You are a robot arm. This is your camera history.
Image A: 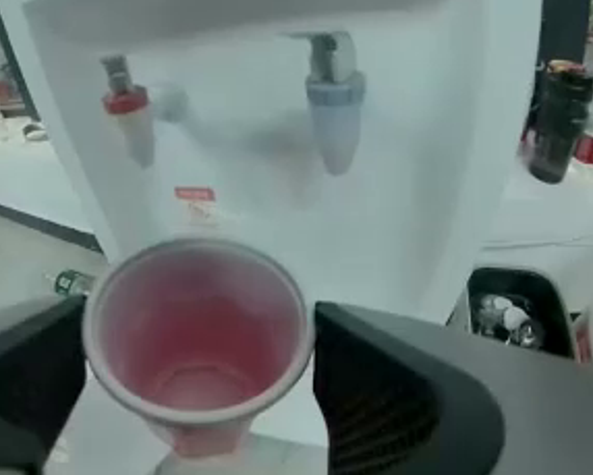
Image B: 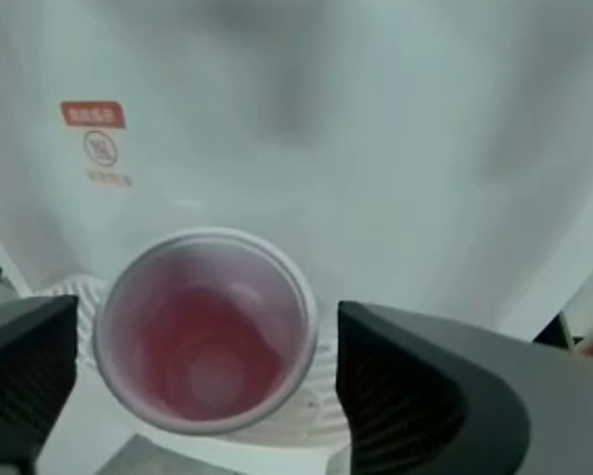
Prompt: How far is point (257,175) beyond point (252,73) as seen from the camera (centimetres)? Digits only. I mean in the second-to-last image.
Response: 5.1

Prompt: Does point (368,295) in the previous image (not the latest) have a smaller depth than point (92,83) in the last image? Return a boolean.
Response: false

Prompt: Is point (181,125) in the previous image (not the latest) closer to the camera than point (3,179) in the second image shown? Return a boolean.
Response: false

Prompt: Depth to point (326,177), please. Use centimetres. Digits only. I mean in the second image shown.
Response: 11.7

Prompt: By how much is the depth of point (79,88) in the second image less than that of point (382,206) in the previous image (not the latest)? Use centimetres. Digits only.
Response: 11.9

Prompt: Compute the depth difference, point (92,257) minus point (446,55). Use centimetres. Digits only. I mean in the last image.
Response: 9.4

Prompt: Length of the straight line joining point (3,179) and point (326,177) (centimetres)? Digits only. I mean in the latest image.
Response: 16.5

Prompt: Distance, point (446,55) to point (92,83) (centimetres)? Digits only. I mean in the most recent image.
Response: 12.8

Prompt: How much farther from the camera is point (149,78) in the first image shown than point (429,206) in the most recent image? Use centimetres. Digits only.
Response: 4.9

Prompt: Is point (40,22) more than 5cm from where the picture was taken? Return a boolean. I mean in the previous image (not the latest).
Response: true

